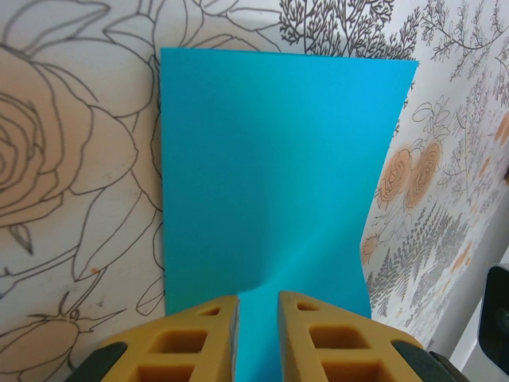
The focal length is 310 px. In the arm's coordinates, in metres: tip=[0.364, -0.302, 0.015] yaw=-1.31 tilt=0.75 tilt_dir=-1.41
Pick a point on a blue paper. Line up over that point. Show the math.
Blue paper: at (276, 139)
Going straight down, the gripper lands at: (248, 300)
Gap right in the image ≈ 0.010 m
Gap up in the image ≈ 0.049 m
Image right, in the arm's axes = (cos(yaw), sin(yaw)) = (cos(-1.31), sin(-1.31)) = (0.258, -0.966)
Image up, in the arm's axes = (-sin(yaw), cos(yaw)) = (0.966, 0.258)
Move = gap right · image right + gap up · image up = 0.010 · (0.258, -0.966) + 0.049 · (0.966, 0.258) = (0.050, 0.003) m
New position = tip + move = (0.364, -0.302) + (0.050, 0.003) = (0.414, -0.299) m
Distance to move = √(0.050² + 0.003²) = 0.050 m
Already lined up (within 0.02 m)? 0.050 ≥ 0.02, so no
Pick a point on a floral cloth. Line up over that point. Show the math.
Floral cloth: at (82, 270)
Going straight down, the gripper lands at: (248, 300)
Gap right in the image ≈ -0.039 m
Gap up in the image ≈ 0.036 m
Image right, in the arm's axes = (cos(yaw), sin(yaw)) = (cos(-1.31), sin(-1.31)) = (0.258, -0.966)
Image up, in the arm's axes = (-sin(yaw), cos(yaw)) = (0.966, 0.258)
Move = gap right · image right + gap up · image up = -0.039 · (0.258, -0.966) + 0.036 · (0.966, 0.258) = (0.025, 0.047) m
New position = tip + move = (0.364, -0.302) + (0.025, 0.047) = (0.389, -0.255) m
Distance to move = √(0.025² + 0.047²) = 0.053 m
Already lined up (within 0.02 m)? 0.053 ≥ 0.02, so no
